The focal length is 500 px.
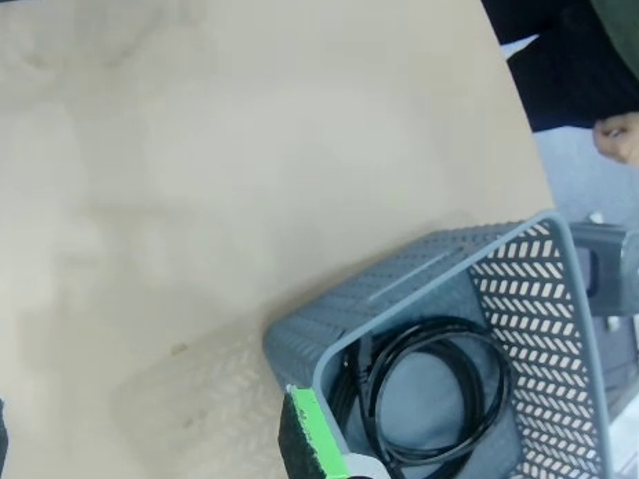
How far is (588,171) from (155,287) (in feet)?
6.03

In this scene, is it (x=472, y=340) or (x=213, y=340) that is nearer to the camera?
(x=213, y=340)

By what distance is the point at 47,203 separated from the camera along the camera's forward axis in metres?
0.31

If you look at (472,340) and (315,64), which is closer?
(315,64)

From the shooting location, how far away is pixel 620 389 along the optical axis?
6.087 ft

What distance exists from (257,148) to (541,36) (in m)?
0.59

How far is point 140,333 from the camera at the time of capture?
33.3 cm

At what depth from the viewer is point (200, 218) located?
35.1cm

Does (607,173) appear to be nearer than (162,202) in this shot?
No

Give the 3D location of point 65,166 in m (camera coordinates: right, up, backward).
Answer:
(-0.176, 0.053, -0.315)

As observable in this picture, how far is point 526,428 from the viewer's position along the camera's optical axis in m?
0.47

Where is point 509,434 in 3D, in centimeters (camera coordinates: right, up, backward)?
(20.6, -20.5, -48.1)

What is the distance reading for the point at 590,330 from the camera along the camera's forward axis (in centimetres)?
35.8

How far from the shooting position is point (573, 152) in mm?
1700

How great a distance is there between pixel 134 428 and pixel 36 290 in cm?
12.2

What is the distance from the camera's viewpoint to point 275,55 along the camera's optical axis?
37.4 centimetres

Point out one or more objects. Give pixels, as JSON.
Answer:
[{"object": "basket", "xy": [402, 282]}]

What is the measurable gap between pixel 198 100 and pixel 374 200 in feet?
0.53
